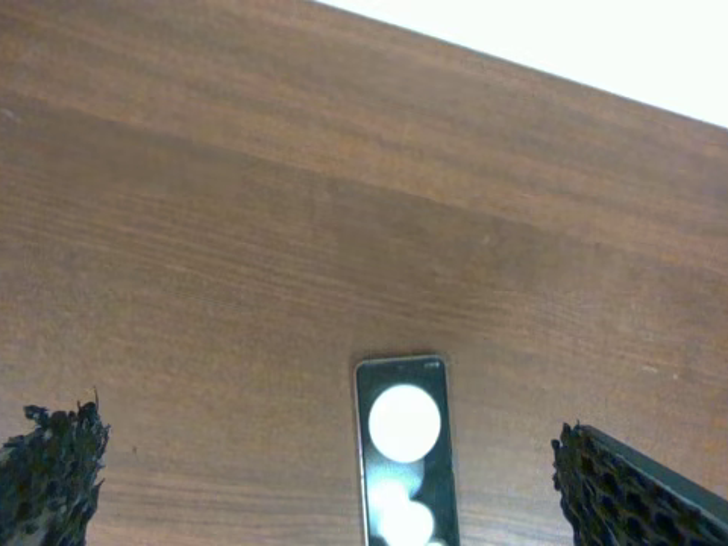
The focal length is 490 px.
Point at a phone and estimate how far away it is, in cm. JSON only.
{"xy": [401, 384], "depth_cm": 37.4}
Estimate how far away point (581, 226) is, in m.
0.431
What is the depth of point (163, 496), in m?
0.338
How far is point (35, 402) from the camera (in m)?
0.332
